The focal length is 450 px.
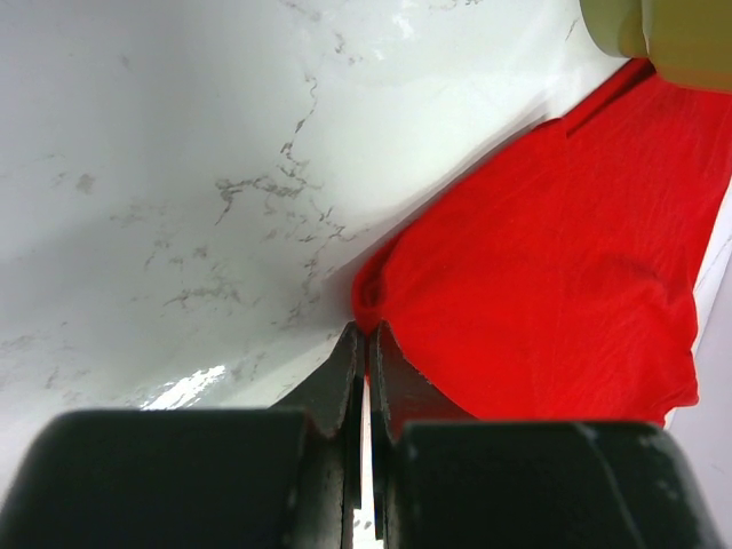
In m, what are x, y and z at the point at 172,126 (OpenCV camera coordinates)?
(-0.043, -0.033, 0.097)

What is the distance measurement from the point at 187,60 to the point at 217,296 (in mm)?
57

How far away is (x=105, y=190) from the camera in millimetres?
93

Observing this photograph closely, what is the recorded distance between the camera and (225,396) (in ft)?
0.438

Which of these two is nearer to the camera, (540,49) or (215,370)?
(215,370)

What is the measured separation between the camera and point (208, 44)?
9.5 centimetres

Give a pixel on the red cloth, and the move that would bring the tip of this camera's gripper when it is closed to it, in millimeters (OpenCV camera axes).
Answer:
(550, 262), offset (93, -26, 79)

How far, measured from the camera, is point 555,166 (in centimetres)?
19.7

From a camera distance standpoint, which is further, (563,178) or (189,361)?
(563,178)

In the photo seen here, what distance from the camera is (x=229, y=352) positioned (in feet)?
0.422

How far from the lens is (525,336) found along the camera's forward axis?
237 mm

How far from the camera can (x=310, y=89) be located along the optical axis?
0.113 meters

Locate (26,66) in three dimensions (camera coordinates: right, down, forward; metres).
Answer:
(-0.061, -0.037, 0.079)

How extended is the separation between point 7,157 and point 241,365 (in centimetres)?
7.6

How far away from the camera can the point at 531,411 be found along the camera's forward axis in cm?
27.4

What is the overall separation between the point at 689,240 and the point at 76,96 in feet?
1.326

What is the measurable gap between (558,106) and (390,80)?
94 millimetres

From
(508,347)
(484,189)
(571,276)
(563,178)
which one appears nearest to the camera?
(484,189)
